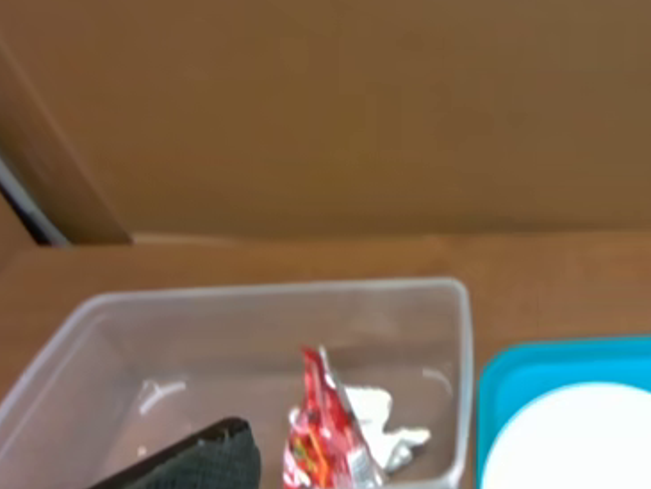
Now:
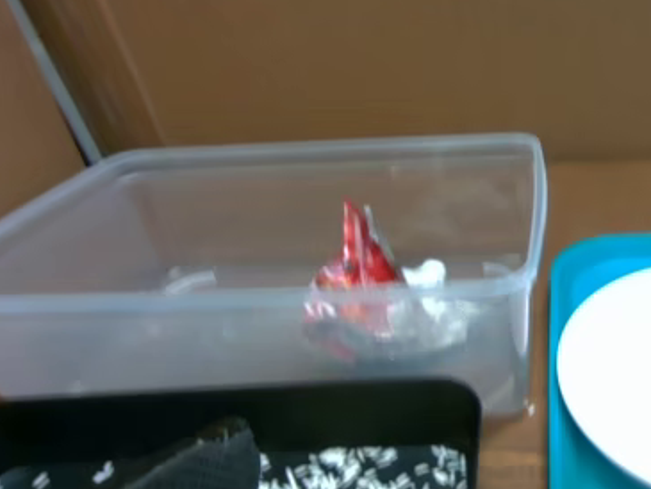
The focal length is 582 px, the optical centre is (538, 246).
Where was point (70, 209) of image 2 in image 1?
[54, 366]
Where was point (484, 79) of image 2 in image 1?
[417, 165]
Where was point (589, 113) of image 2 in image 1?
[514, 194]
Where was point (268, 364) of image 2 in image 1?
out of view
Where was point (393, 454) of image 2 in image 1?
out of view
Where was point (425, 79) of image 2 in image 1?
[362, 164]
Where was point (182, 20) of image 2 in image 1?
[117, 108]
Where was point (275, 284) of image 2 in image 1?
[241, 393]
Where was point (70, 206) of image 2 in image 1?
[54, 364]
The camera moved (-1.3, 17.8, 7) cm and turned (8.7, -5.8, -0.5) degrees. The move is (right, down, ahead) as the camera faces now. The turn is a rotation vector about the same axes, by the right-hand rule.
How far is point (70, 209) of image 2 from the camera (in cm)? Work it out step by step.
Match in image 1: (54, 366)
Lens distortion: too large to triangulate
Estimated depth ≈ 37.6 cm
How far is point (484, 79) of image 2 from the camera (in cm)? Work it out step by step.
Match in image 1: (417, 165)
Lens distortion: small
With the camera's turn undone = (417, 165) rotated by (-8.7, 5.8, 0.5) degrees = (479, 254)
Disparity in y = 254 − 79 = 175 px
Pixels from centre = 254 − 246 = 8 px
Depth = (focal length × move down − pixels from centre × move ahead) / disparity = (582 × 17.8 − 8 × 7) / 175 = (10359.6 − 56) / 175 = 10303.6 / 175 = 58.9 cm
